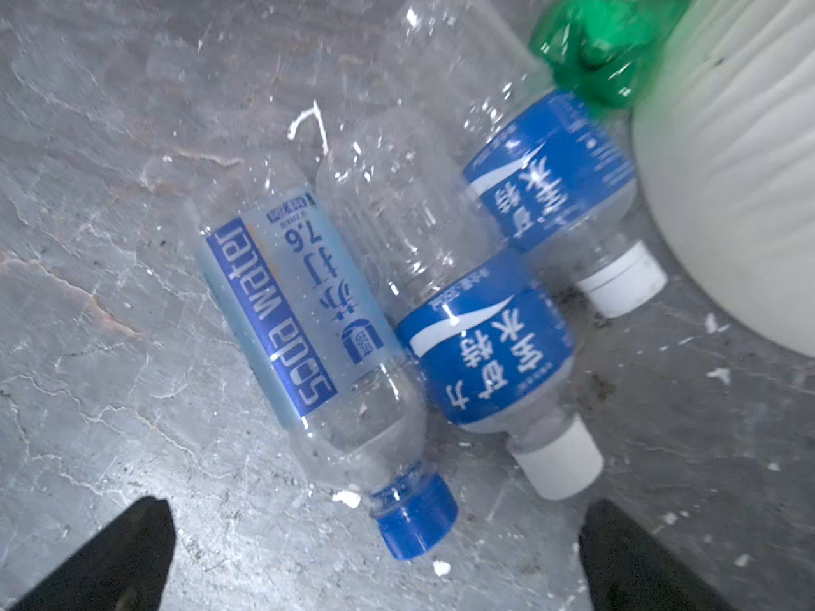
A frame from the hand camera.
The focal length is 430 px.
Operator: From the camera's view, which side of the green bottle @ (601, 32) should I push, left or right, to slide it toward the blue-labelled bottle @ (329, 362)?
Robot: right
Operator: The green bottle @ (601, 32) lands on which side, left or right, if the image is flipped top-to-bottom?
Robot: right
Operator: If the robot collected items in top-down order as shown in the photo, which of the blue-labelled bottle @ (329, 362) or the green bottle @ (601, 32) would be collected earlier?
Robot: the green bottle
